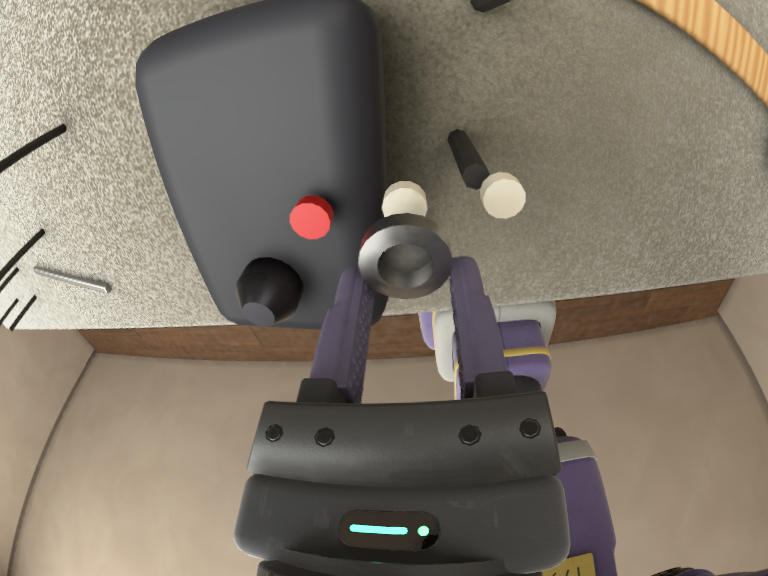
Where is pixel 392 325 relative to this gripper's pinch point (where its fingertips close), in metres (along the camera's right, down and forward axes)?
(0.027, 0.170, 1.277)

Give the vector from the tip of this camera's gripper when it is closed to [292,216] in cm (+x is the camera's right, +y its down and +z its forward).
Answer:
(-5.4, -2.9, 1.5)

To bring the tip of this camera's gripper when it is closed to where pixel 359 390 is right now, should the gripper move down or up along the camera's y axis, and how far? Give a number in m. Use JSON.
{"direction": "down", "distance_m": 0.037}

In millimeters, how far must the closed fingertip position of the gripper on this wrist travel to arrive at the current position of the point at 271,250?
90

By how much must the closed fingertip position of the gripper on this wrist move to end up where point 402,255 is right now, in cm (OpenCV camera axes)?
(-0.4, -0.8, -0.8)

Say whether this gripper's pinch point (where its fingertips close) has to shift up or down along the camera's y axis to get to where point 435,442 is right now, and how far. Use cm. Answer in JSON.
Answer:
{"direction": "down", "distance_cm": 3.6}

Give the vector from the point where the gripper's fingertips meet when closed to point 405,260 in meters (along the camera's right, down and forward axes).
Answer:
(-0.002, -0.006, -0.007)

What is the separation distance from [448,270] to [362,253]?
0.104 feet

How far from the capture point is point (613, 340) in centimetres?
135.4

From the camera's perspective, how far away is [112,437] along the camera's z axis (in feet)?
4.52

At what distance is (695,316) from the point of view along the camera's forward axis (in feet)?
4.08

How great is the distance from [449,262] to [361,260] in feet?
0.10

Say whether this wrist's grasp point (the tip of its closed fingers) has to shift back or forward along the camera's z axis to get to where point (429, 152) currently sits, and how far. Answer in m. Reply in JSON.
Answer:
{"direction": "forward", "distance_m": 0.069}

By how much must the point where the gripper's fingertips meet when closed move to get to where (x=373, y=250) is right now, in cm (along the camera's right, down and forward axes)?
(-1.4, -0.8, -2.0)

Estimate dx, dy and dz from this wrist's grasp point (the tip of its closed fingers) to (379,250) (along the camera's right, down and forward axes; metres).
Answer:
(-0.012, -0.008, -0.020)

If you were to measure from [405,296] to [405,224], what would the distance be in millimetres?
32

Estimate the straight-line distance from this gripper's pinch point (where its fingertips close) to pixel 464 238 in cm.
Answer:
12.9

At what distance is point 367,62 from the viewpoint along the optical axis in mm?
116

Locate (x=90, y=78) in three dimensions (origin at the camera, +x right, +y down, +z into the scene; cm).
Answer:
(-24.8, -17.7, 14.6)

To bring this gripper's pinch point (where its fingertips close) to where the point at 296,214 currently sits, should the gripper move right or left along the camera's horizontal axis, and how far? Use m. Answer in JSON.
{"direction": "left", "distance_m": 0.052}
